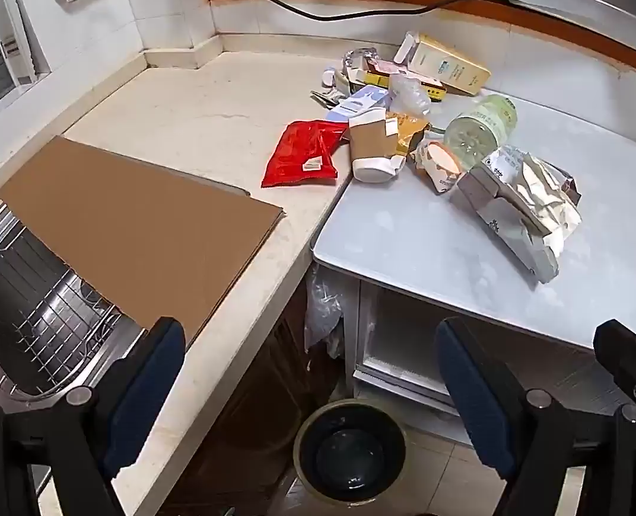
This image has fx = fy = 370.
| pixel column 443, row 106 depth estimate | 18 in. |
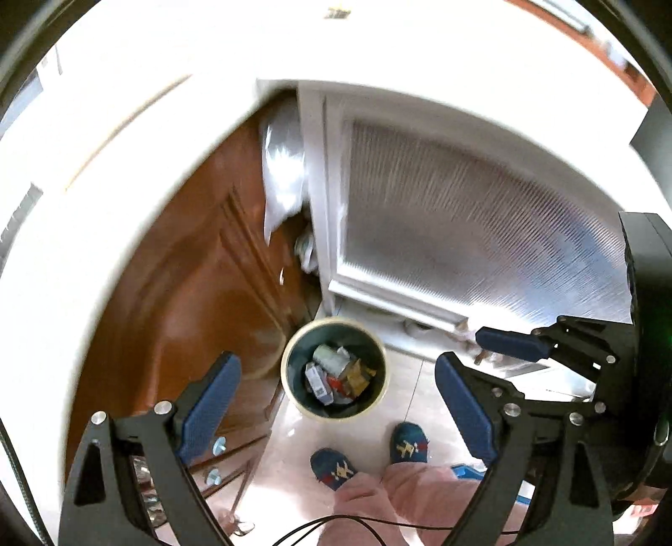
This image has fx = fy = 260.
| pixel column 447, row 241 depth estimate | 11 in. |
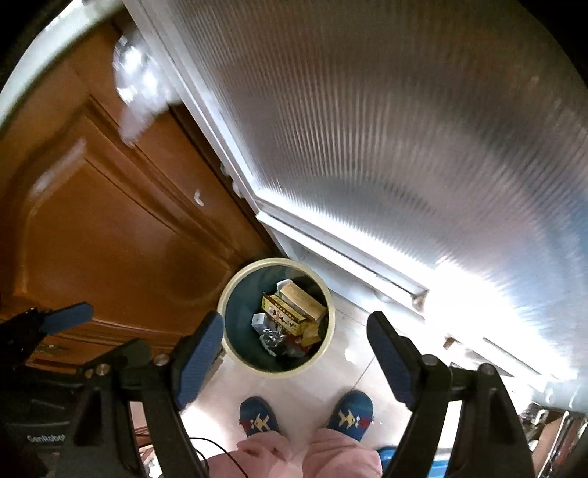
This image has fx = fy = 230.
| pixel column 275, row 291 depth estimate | 23 in. |
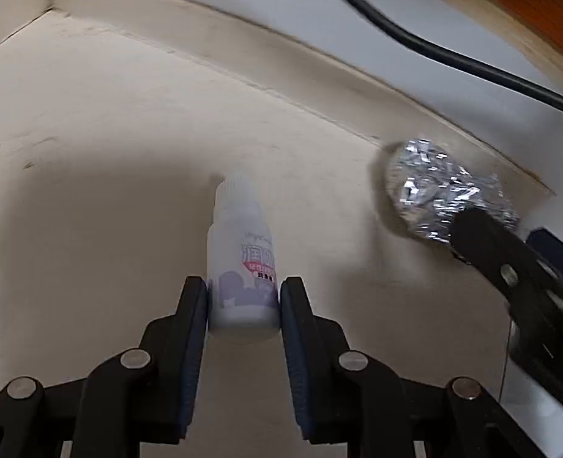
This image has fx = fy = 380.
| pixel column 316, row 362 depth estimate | 3 in. |
